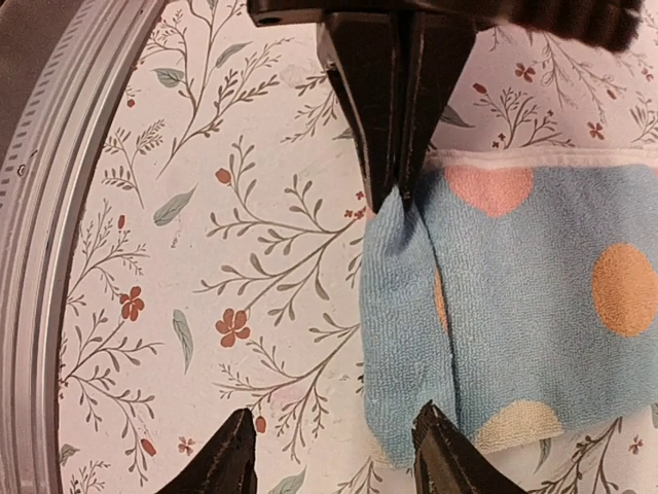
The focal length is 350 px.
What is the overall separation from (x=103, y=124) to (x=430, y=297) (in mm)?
235

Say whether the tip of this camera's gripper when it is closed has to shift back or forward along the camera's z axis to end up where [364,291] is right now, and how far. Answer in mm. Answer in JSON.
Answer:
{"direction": "forward", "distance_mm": 38}

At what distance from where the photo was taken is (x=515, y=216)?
0.468 feet

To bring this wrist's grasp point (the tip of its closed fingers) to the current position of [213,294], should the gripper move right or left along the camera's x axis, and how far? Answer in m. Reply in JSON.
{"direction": "left", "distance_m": 0.058}

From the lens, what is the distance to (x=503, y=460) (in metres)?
0.129

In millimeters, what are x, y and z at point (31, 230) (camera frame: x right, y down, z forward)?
(-219, -11, 192)

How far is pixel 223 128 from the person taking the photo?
0.184 m

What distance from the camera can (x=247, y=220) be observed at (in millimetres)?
170

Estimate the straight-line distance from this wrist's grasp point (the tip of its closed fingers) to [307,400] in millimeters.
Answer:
58

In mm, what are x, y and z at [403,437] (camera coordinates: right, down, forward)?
(27, 71, 114)

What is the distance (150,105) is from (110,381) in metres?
0.172

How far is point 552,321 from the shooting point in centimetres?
12.8

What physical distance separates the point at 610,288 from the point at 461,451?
0.391ft

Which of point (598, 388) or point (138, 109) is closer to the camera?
point (598, 388)

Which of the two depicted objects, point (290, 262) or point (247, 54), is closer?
point (290, 262)

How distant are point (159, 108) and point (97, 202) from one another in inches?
2.83

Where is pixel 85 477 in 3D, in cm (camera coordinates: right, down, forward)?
(-15.4, 14.5, 14.9)

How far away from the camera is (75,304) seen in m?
0.174

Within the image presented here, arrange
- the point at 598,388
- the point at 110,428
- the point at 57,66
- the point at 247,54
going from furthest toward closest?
1. the point at 57,66
2. the point at 247,54
3. the point at 110,428
4. the point at 598,388

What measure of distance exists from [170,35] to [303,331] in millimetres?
232

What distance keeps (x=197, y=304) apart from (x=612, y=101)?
10.65 inches

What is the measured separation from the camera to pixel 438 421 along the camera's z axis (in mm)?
79

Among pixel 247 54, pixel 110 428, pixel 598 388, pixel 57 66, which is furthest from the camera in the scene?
pixel 57 66

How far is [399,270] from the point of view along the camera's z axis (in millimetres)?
131

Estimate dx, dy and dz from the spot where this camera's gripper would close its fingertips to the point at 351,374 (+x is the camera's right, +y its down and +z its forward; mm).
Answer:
(8, 4, 54)

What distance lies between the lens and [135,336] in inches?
6.48

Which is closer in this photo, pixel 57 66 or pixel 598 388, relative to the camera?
pixel 598 388
